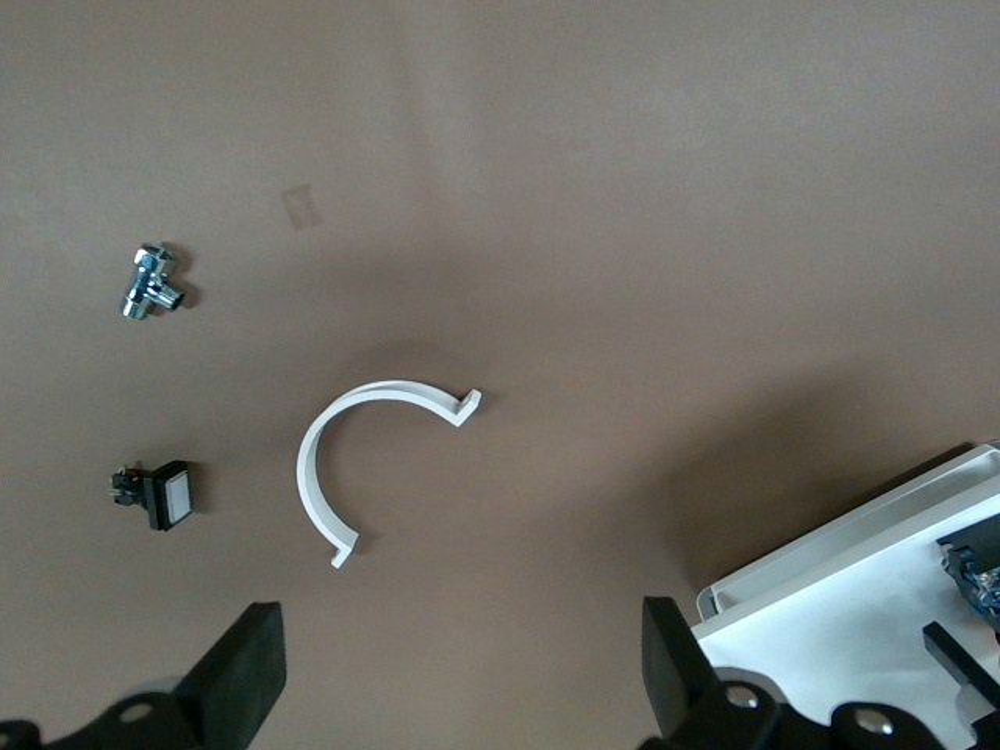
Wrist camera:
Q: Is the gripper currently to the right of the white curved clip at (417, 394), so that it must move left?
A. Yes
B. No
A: A
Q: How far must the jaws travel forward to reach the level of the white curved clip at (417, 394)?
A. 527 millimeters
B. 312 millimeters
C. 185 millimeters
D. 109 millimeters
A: B
